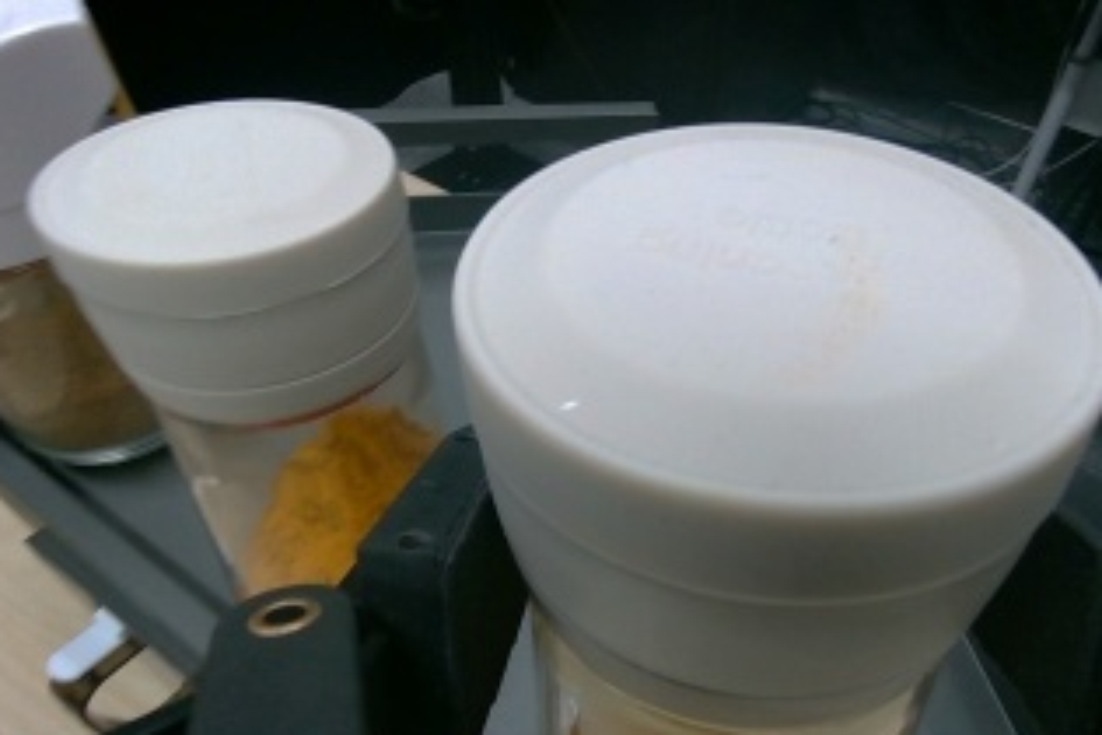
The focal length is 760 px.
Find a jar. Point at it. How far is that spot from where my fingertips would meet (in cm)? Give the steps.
Where the fingertips would meet: pixel (726, 464), depth ≈ 11.2 cm
Jar: pixel (218, 215), depth ≈ 11.9 cm
Forward = object depth - fingertip depth = 11.9 - 11.2 = 0.7 cm
Right of the fingertips ≈ -8.0 cm
Down from the fingertips ≈ -3.9 cm
Distance = √(forward² + right² + down²) = √(0.7² + (-8.0)² + (-3.9)²) = 8.9 cm
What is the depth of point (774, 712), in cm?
6.8
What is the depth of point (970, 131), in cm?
210.7
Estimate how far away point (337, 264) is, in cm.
12.3
